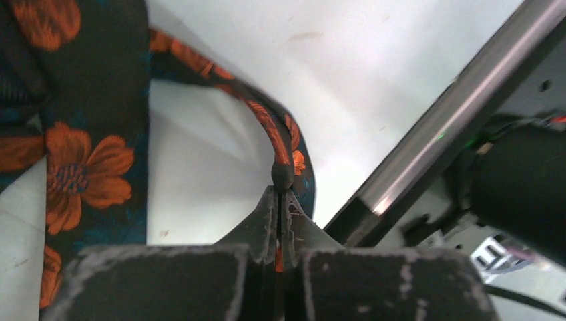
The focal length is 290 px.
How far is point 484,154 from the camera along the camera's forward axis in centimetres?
15.3

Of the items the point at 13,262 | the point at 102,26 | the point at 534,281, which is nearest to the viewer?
the point at 102,26

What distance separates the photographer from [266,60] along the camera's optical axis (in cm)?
13.0

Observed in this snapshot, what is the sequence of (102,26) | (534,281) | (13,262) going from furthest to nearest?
(534,281)
(13,262)
(102,26)

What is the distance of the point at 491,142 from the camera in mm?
154

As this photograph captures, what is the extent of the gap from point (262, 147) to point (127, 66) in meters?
0.07

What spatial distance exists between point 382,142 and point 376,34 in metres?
0.06

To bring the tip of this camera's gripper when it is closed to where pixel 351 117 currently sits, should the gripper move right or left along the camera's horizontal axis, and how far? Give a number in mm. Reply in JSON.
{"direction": "right", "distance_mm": 37}

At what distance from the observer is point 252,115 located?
0.14 metres

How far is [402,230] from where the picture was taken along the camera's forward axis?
0.17 meters

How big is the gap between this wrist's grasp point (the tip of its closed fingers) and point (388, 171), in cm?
6.3

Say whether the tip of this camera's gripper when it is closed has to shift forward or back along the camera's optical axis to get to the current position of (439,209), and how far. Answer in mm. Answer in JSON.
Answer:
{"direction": "forward", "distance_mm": 22}

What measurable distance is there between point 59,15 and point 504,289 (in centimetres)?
31.7

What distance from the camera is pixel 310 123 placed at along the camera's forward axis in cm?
14.5

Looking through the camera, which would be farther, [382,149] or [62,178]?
[382,149]

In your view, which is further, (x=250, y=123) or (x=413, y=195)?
(x=413, y=195)

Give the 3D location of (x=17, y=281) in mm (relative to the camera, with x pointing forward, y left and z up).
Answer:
(132, 124, -56)

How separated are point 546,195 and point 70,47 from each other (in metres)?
0.20

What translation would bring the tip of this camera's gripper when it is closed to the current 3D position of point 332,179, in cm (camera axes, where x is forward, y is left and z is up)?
(0.8, -2.9, 0.8)

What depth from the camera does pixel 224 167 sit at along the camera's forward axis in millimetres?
141

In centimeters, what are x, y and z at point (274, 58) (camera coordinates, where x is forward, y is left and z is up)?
(13.1, 0.5, 4.7)

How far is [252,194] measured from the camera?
14.9 centimetres

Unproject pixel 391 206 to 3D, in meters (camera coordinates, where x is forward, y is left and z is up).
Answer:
(0.164, -0.061, -0.026)

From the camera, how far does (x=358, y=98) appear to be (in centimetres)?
14.7

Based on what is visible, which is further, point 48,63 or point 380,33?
point 380,33
